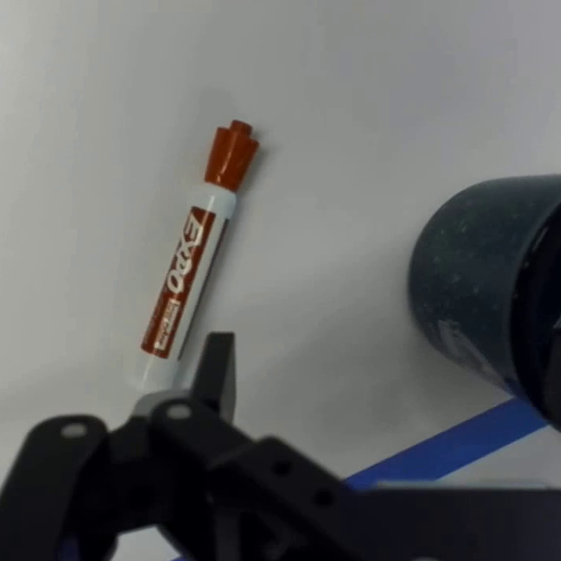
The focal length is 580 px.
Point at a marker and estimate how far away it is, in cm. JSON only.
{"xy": [214, 195], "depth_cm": 24.5}
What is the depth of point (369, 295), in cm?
27.7
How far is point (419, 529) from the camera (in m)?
0.081
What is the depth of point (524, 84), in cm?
28.3
